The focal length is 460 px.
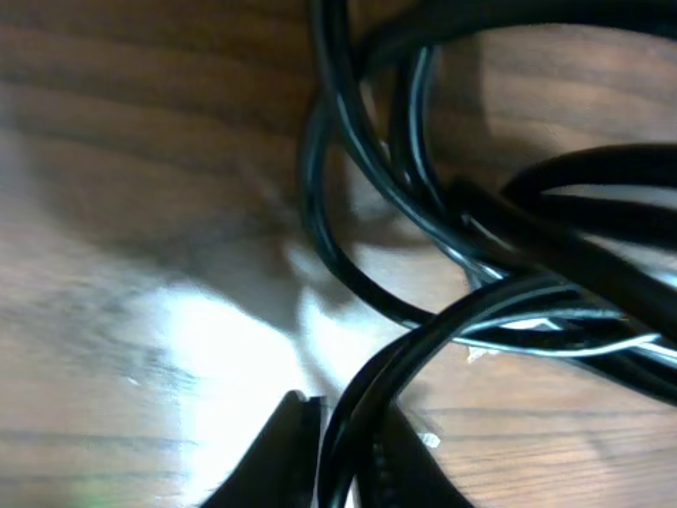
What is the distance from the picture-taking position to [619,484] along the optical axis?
7.67 inches

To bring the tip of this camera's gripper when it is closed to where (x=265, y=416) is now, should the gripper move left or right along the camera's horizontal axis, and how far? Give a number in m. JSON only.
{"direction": "left", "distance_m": 0.019}

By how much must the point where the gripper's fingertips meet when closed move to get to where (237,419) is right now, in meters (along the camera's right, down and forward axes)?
(-0.026, 0.010, 0.025)

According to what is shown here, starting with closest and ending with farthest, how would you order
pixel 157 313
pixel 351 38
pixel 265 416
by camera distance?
pixel 351 38 → pixel 157 313 → pixel 265 416

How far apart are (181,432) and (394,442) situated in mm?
71

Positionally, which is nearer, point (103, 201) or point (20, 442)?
point (103, 201)

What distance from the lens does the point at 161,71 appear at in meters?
0.07

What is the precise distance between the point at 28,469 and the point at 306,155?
107mm

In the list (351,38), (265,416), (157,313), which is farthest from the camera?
(265,416)

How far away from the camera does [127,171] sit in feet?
0.26

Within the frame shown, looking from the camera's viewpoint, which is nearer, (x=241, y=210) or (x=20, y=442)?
(x=241, y=210)

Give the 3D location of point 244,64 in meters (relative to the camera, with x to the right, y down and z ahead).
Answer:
(-0.015, -0.031, 0.074)

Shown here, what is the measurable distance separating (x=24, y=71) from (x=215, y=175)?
0.03 meters

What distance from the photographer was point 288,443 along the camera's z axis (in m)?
0.07

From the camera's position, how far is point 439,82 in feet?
0.27

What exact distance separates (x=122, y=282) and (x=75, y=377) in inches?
1.13

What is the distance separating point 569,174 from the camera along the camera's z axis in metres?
0.10

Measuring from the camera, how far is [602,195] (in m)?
0.10

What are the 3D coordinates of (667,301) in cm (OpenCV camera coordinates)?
(5.0, 0.7, 6.8)

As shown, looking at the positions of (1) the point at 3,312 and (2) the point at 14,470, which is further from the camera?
(2) the point at 14,470

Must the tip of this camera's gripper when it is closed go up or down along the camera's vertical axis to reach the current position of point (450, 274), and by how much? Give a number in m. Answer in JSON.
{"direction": "up", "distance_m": 0.029}

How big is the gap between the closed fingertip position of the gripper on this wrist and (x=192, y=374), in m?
0.04

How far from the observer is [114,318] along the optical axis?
0.10 metres

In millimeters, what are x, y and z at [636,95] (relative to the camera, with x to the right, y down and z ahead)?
(61, -33, 93)

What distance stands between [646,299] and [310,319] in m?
0.07

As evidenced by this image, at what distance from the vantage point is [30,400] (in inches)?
4.03

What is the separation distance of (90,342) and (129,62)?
59 millimetres
